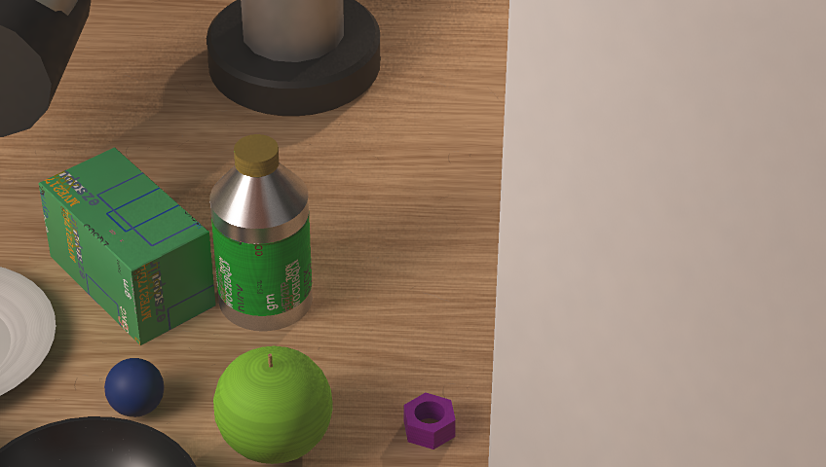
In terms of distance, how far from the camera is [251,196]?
1301 mm

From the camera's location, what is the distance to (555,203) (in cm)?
88.4

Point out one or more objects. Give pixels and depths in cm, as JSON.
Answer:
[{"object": "nut", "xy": [430, 431], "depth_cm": 127.3}, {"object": "box", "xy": [129, 245], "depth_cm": 132.6}]

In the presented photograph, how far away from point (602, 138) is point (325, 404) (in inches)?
18.67

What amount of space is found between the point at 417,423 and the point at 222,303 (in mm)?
184

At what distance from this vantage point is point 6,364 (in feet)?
4.37

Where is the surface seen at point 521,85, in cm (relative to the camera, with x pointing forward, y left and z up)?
(87.9, -5.0, 6.8)

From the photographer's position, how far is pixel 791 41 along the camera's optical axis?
2.183 ft

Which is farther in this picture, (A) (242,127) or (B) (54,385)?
(A) (242,127)

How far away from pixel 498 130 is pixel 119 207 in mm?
336

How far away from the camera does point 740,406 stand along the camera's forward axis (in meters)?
0.78

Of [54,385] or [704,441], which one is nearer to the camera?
[704,441]

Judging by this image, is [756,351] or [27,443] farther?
[27,443]

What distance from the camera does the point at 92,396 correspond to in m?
1.32

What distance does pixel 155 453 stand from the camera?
4.102 feet

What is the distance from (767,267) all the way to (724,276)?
35 mm

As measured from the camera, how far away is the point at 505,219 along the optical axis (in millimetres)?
944

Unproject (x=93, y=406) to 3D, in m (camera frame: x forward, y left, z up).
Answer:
(1.312, 0.217, -0.118)
